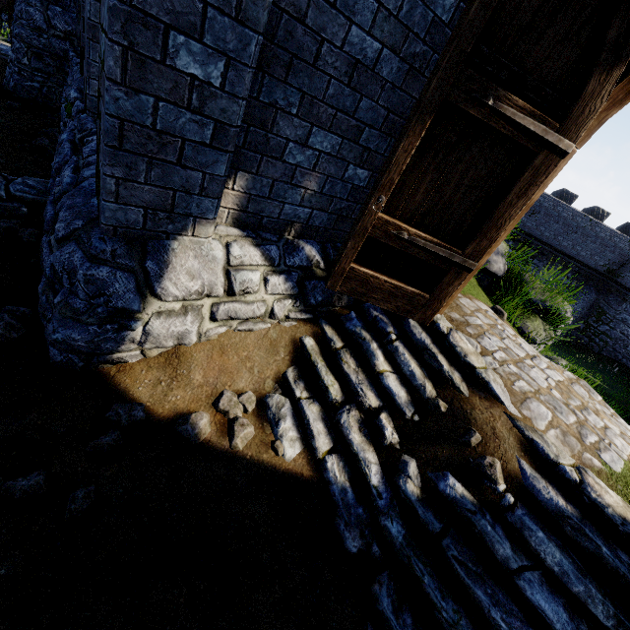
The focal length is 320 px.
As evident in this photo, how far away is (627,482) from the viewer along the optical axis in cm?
308

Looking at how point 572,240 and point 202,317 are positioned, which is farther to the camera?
point 572,240

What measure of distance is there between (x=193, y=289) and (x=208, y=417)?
3.76 ft

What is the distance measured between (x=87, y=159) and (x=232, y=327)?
92.5 inches

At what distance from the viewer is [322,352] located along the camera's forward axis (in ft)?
12.2

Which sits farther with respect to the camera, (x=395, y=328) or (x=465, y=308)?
(x=465, y=308)

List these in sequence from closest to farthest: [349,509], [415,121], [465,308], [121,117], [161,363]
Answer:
[121,117] < [415,121] < [349,509] < [161,363] < [465,308]

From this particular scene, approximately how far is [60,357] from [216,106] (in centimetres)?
227

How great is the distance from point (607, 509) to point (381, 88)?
13.5 feet

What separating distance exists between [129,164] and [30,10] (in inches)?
365

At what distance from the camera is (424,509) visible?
2.63m

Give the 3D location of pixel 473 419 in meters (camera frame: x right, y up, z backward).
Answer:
(1.56, -1.03, -3.09)

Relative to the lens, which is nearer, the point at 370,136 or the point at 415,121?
the point at 415,121

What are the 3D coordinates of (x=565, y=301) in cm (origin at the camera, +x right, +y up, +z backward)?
(588, 31, -740)

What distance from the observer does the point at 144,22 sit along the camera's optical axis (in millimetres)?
1732

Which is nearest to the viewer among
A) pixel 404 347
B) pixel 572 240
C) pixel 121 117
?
pixel 121 117

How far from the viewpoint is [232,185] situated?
287 cm

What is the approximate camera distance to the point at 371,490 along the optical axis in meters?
2.79

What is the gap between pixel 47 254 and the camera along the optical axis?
2.77m

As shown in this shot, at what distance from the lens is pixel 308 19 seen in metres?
2.30

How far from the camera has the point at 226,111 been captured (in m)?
2.20

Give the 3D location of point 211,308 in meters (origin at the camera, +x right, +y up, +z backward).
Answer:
(-0.98, 0.06, -2.97)

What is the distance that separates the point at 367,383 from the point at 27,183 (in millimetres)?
4899
